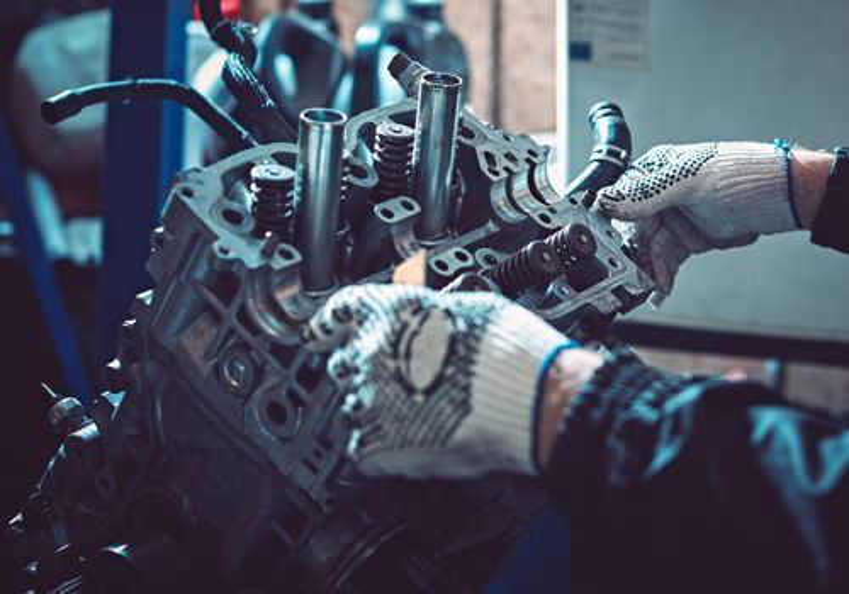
Q: Would the white and black glove at pixel (435, 377) go between two walls 5 centimetres apart? (Y/N)
A: N
Q: How wide does the hand have to open to take the valve spring at pixel (393, 160)? Roughly is fine. Write numbers in words.
A: three centimetres
Q: Jaw opening for the metal tube at pixel (318, 194)? Roughly is fine. Write numbers in words.
A: three centimetres
Q: Is the metal fitting at pixel (435, 151) small enough across to fit a 1 centimetre opening? (Y/N)
A: N
Q: Along whichever side is longest, how long is the metal fitting at pixel (435, 151)? Roughly is fine. Write numbers in words.
A: twelve centimetres
Q: What depth would a depth sensor at the camera report for the white and black glove at pixel (435, 377)? Roughly is fine. Write numbers in words.
A: one hundred five centimetres
Q: Can you estimate how long the metal tube at pixel (318, 194) is? Roughly is fine. Write numbers in words.
A: twelve centimetres
Q: What is the longest dimension of the valve spring at pixel (393, 160)? Roughly is fine. Write numbers in words.
A: six centimetres
